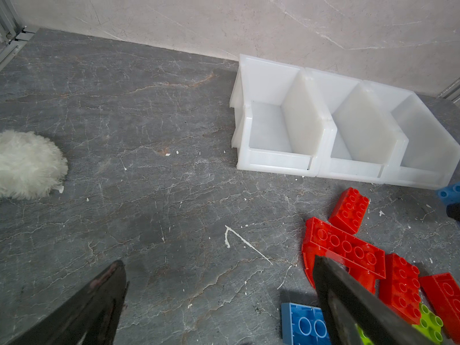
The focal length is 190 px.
Say someone nudges the blue lego at (304, 326) straight away from the middle of the picture. Would it slide right or left?
(a) right (b) left
a
With image x growing to the right, if the target is the lime green brick at (430, 325) and the gripper is at the blue lego at (304, 326), is the error (target x minus gripper x) positive or negative?
(a) positive (b) negative
a
In the camera's view, would moving the gripper a little to the right bring it sideways nearer to the lime green brick at (430, 325)?
(a) yes (b) no
a
